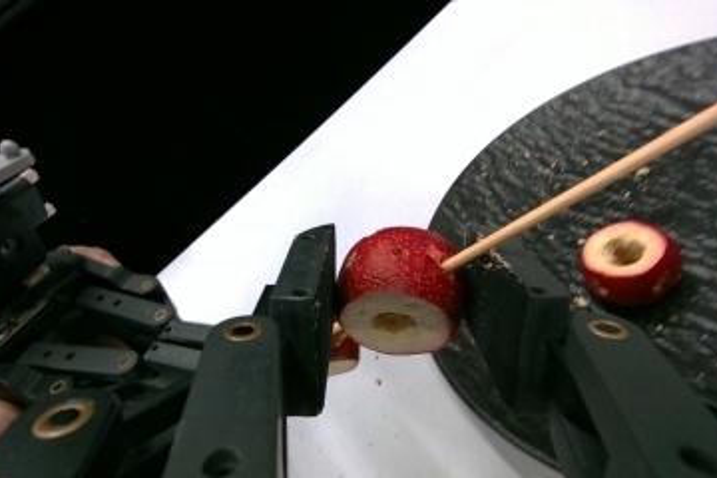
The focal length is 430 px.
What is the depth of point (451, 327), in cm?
9.3
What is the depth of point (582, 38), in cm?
31.6
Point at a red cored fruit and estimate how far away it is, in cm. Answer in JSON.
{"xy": [401, 293], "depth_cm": 8.7}
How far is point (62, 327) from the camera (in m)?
0.208
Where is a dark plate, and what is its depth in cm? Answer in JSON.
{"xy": [712, 192], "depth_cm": 16.5}
